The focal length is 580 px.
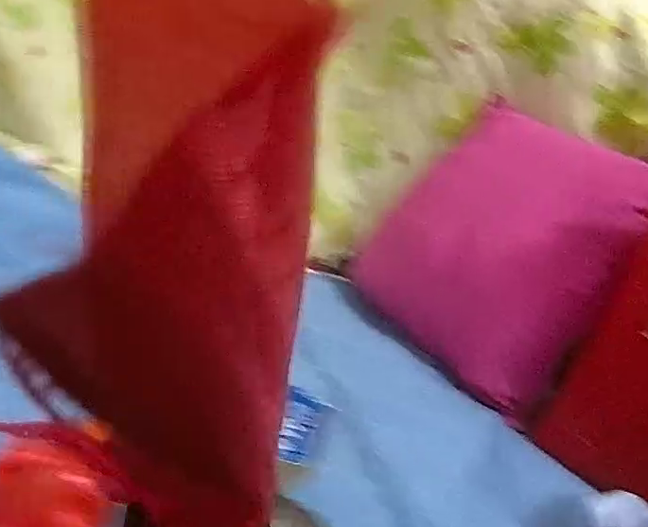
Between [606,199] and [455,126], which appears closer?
[606,199]

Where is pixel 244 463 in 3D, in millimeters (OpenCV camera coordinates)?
(-12, 31, 87)

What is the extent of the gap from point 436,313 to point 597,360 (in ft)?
0.66

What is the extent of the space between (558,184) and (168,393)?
2.114 feet

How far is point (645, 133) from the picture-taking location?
0.71m

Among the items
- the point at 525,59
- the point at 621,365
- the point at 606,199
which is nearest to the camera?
the point at 621,365

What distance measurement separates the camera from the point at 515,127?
76.9 centimetres

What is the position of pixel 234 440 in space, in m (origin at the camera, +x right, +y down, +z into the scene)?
(-0.014, 0.027, 0.086)

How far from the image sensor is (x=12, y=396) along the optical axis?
1.059 feet

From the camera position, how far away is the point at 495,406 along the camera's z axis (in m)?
0.58

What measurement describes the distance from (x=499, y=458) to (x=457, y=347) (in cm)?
15.3

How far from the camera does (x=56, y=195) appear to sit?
0.61 meters

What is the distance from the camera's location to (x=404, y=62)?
3.100 feet

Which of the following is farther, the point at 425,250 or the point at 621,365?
the point at 425,250

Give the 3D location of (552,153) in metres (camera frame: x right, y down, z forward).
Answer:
(0.293, -0.145, 0.689)

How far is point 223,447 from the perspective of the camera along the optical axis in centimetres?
8.6

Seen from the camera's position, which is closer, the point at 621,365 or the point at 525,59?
the point at 621,365

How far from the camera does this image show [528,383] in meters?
0.57

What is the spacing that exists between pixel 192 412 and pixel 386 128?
0.94 meters

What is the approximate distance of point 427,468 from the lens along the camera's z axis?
0.42 meters

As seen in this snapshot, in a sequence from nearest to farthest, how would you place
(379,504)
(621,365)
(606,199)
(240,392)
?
1. (240,392)
2. (379,504)
3. (621,365)
4. (606,199)

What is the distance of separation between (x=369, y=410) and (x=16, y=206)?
414 millimetres

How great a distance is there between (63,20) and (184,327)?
2.990 feet
